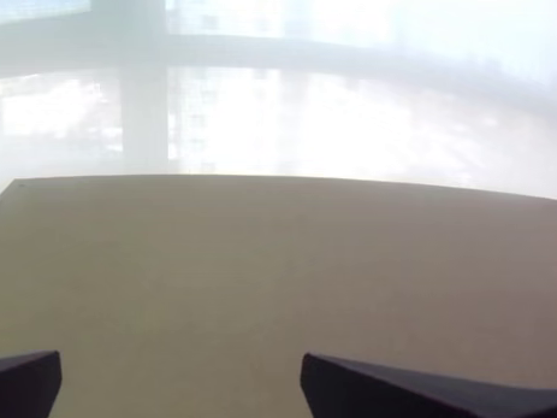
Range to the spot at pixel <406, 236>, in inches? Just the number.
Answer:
18.3
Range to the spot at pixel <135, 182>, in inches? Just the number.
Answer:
20.7
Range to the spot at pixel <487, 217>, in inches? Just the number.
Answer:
22.0
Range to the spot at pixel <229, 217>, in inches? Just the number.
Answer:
18.1
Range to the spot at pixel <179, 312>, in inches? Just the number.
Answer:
12.0
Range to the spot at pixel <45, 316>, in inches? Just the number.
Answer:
10.8
